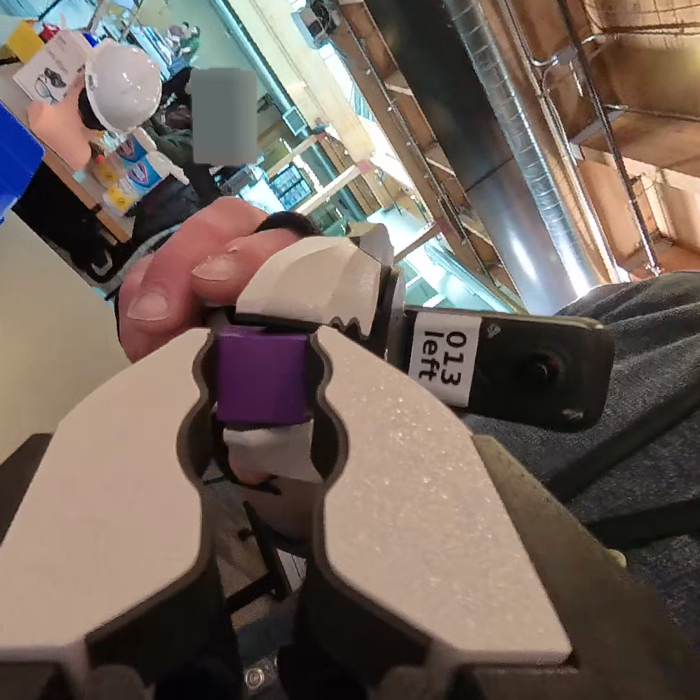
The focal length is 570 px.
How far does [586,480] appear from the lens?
0.973 feet

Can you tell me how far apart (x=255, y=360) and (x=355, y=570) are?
0.064m

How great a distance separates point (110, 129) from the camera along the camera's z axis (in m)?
1.540

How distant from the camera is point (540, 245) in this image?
5.053 m

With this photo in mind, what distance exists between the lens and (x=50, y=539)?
68 millimetres

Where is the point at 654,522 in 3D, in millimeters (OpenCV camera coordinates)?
(127, 76, 263)

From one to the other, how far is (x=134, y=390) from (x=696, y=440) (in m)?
0.286

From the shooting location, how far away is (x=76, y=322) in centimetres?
58.5

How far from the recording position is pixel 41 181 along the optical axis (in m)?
1.623

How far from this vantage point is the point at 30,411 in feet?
1.385

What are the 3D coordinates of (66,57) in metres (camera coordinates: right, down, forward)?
(-0.879, -0.895, 1.666)

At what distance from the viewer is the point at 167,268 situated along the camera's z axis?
17.1 cm

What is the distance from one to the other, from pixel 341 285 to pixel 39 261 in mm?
572

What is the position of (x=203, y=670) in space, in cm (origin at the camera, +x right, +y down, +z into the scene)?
(-8.3, 17.9, 29.6)

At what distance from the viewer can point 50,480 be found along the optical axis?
7.7cm
